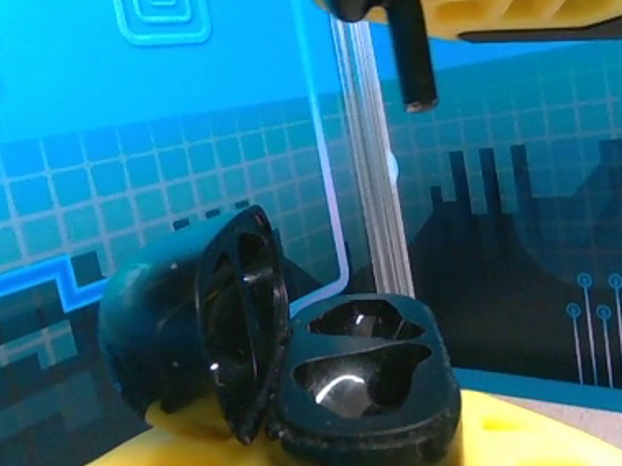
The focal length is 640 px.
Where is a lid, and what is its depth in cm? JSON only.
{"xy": [196, 310], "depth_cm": 6.4}
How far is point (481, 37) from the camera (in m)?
0.128
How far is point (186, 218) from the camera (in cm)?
67.6
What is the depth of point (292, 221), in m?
0.796
